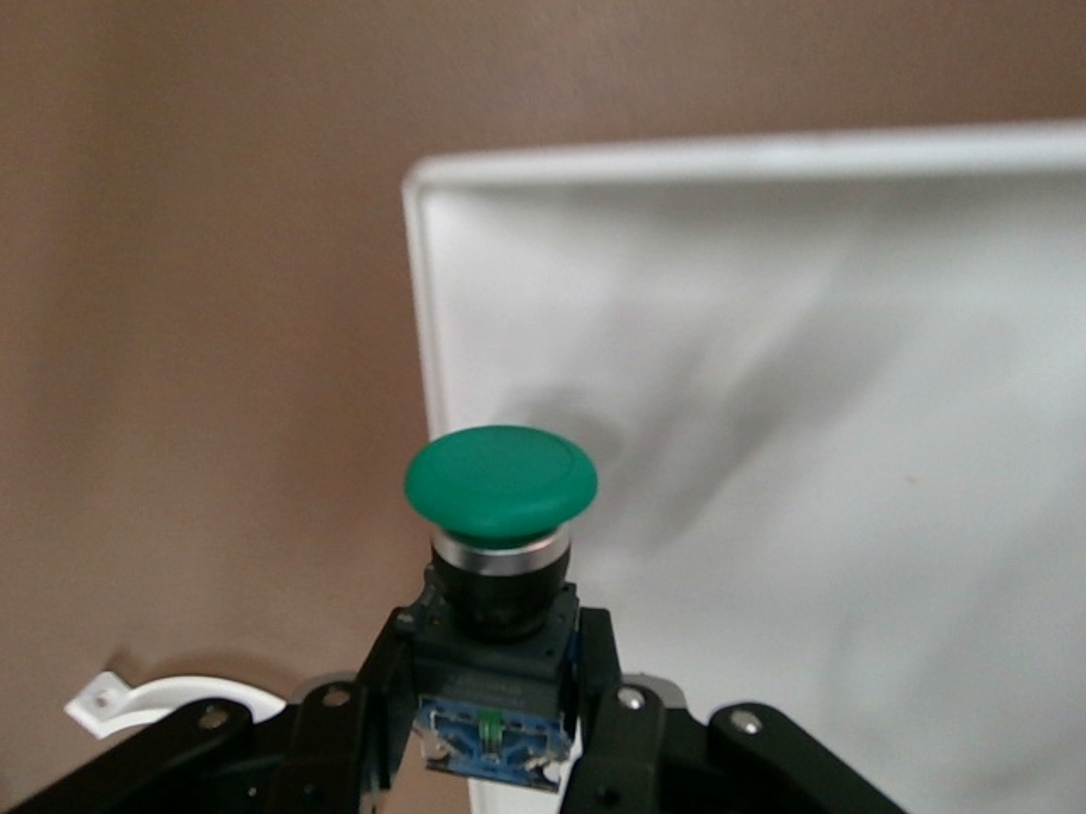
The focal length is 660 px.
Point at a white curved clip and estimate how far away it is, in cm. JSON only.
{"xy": [107, 704], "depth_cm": 35.0}
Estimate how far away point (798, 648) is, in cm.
29.2
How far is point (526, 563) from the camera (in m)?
0.132
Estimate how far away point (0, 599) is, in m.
0.348
